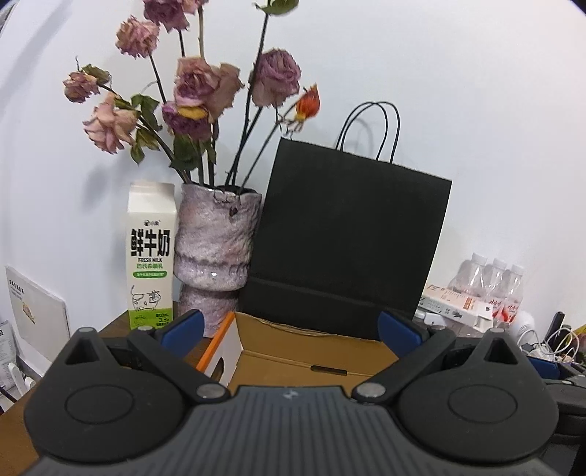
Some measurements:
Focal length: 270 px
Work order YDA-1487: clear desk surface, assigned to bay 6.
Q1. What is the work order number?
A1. YDA-1487

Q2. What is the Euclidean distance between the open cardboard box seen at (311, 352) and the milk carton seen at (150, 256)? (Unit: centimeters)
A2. 27.8

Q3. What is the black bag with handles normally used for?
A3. It is normally used for carrying purchases or gifts.

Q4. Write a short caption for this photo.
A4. A gripper reaches toward a desk holding a vase of dusty pink flowers, a carton and a black paper bag.

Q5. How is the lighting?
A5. Bright and fairly even

